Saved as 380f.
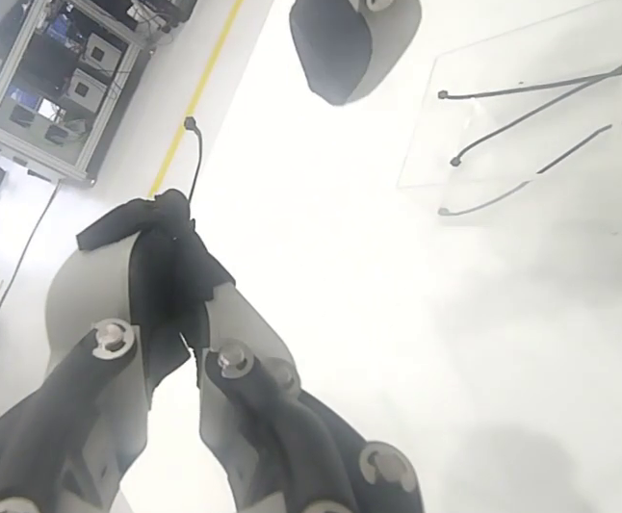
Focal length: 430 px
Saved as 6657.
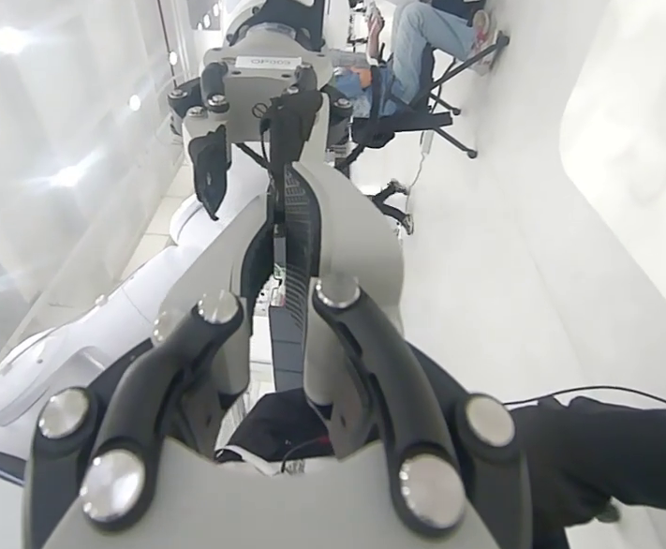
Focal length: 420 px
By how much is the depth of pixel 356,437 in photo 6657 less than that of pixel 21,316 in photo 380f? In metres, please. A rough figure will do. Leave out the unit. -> 2.9
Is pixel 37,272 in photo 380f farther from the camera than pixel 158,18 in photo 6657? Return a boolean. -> False
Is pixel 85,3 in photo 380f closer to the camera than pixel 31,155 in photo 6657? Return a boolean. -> True
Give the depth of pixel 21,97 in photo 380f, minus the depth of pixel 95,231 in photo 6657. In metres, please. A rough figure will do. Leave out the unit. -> -2.3
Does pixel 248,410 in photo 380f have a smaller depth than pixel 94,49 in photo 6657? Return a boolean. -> True
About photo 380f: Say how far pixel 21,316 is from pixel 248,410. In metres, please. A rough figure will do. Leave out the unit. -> 3.8
